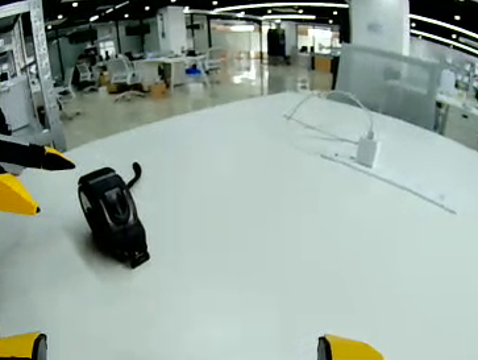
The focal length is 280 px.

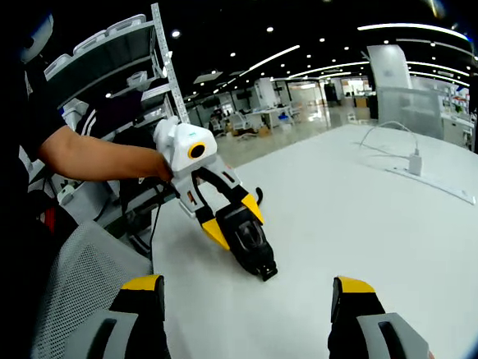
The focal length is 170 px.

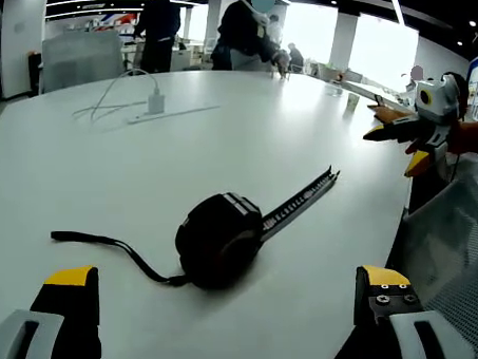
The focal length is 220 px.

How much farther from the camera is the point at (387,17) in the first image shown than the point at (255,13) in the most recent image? 238 centimeters
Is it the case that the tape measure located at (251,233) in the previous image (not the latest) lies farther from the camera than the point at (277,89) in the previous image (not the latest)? nope
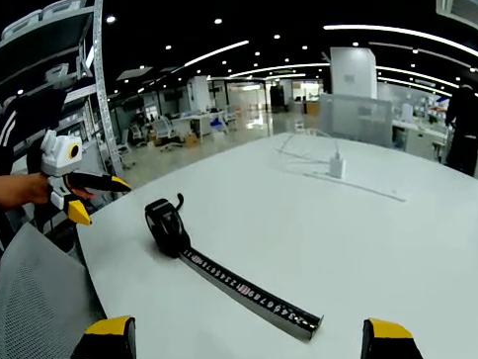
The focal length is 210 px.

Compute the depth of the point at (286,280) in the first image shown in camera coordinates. approximately 26 centimeters
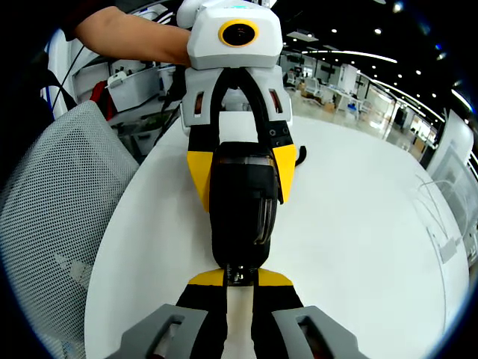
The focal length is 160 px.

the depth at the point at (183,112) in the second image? approximately 92 centimeters
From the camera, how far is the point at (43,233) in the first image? approximately 30 centimeters
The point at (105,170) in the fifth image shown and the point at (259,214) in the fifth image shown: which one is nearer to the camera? the point at (259,214) in the fifth image shown
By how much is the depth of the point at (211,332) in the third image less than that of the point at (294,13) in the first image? 499 centimeters
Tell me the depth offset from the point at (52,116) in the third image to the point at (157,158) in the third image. approximately -9 centimeters
